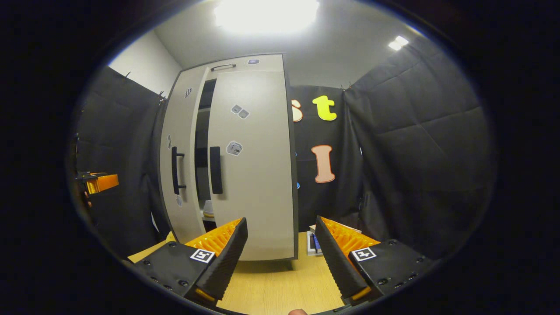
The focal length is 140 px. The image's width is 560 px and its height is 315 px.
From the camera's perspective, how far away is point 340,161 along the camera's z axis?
3.313 feet

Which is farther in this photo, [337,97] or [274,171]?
[337,97]

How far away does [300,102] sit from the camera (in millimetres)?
1074

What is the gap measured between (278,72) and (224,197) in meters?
0.493

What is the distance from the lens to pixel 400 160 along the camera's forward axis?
1.809 feet

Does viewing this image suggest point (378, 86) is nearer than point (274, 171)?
No

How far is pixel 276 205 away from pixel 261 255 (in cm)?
21.7

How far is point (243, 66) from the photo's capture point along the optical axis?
0.434 metres

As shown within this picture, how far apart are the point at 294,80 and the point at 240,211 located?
1288 mm

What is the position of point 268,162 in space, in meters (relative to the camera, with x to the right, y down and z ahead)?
(-0.033, 0.004, 0.371)

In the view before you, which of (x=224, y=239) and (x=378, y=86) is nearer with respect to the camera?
(x=224, y=239)

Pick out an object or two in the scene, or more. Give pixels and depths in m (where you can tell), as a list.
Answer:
- tabletop (280, 280)
- shoe (209, 209): 0.420 m
- cabinet (245, 157): 0.359 m

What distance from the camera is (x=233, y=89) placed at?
0.366 m

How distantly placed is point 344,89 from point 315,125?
61.4 cm

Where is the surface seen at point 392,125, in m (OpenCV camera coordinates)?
(0.636, -0.231, 0.586)

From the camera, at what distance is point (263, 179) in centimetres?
36.6

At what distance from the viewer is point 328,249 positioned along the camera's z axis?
0.092 metres

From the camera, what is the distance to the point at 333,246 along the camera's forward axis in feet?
0.274
